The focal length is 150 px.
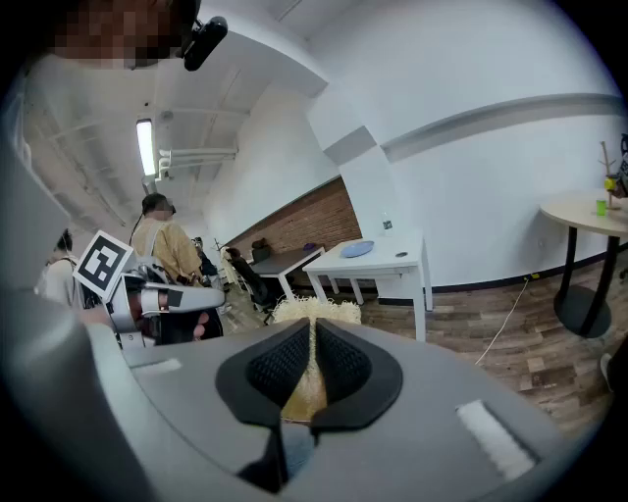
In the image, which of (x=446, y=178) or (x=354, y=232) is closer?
(x=446, y=178)

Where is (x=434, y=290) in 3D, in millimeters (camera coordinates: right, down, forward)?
(1155, 480, 1155)

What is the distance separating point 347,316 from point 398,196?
1.21 metres

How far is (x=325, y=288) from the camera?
6.958 ft

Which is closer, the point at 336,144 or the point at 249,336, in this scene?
the point at 249,336

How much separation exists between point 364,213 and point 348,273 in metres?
0.67

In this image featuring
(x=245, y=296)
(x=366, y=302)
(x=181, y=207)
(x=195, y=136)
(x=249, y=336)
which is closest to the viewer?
(x=249, y=336)

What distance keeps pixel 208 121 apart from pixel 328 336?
3112 mm

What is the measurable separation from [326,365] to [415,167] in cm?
147.1

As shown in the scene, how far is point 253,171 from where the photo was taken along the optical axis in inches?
86.80

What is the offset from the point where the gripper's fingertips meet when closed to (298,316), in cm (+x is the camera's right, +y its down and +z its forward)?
(-0.6, 0.7, 0.4)

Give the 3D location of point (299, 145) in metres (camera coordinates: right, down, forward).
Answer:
(-0.170, -1.112, 1.538)

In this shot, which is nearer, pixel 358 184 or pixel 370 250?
pixel 370 250

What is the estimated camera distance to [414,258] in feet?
1.96

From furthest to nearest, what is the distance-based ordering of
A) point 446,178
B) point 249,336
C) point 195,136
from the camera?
point 195,136
point 446,178
point 249,336

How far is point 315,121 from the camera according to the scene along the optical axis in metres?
1.10

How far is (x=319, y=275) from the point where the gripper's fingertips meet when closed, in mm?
916

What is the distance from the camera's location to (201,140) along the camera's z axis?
6.678 feet

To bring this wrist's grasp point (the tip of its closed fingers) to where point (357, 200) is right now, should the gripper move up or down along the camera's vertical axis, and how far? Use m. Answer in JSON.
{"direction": "up", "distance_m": 0.422}

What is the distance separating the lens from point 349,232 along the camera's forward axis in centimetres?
164.8

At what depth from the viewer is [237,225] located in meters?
3.11

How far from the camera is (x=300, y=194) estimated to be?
1754mm

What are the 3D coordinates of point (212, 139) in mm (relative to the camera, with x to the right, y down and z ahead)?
(-1918, -1910, 2119)

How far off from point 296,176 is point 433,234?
158.3 centimetres

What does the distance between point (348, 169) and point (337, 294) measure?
1572mm

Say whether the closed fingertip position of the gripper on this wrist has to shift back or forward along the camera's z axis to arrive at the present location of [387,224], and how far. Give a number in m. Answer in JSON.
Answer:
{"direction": "forward", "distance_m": 0.951}

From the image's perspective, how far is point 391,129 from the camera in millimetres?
928
